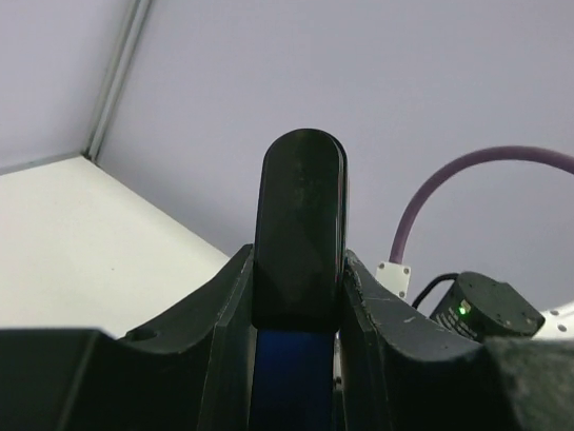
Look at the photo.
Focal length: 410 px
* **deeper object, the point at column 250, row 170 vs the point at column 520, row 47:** point at column 250, row 170
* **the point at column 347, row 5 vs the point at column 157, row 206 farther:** point at column 157, row 206
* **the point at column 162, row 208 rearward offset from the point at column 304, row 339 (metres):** 0.75
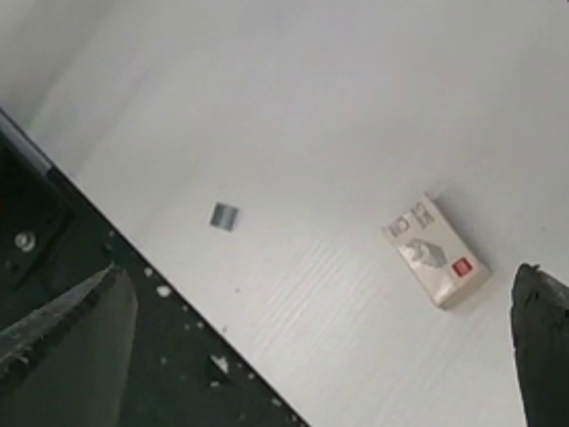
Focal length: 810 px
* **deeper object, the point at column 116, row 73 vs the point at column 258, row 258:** point at column 116, row 73
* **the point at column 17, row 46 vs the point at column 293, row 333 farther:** point at column 17, row 46
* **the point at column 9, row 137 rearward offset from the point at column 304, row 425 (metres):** 0.17
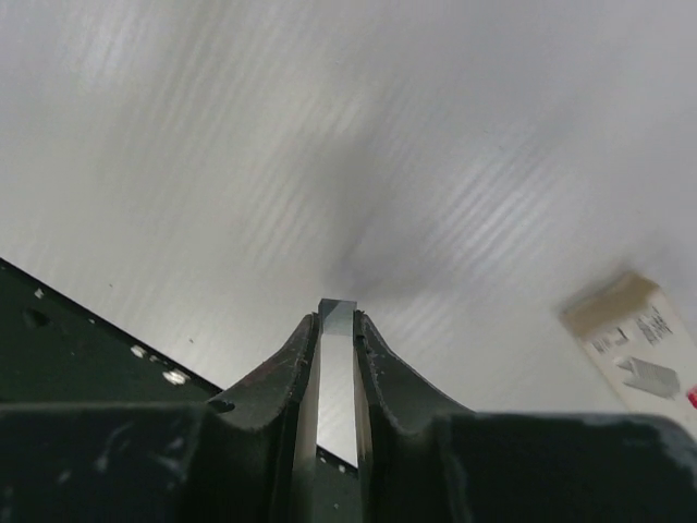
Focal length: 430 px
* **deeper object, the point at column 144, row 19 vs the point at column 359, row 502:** point at column 359, row 502
